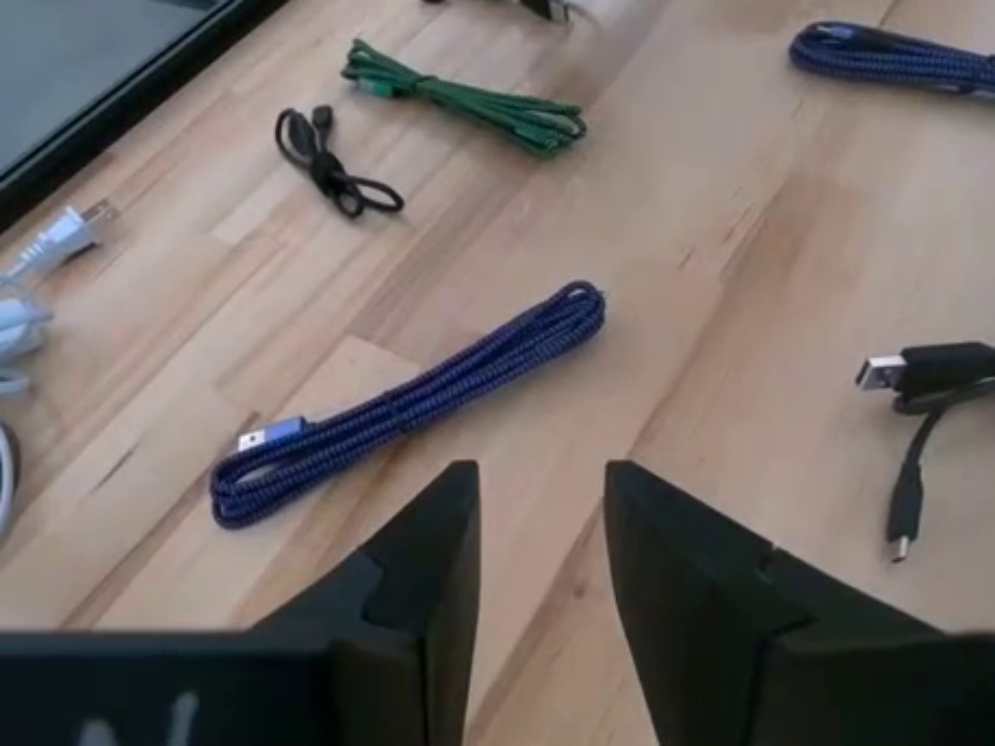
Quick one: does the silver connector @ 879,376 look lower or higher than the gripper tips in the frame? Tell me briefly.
In the frame, the silver connector @ 879,376 appears higher than the gripper tips.
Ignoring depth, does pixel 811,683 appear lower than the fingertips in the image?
Yes.
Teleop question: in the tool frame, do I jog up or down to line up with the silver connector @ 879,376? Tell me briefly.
You'd move down.
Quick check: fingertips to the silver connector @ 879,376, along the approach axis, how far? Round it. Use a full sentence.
Along the tool axis, the silver connector @ 879,376 sits beyond the tool tip by 13 cm.
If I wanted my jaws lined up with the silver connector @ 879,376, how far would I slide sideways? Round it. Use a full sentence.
With respect to the gripper tips, the lateral displacement of the silver connector @ 879,376 is 13 cm right.
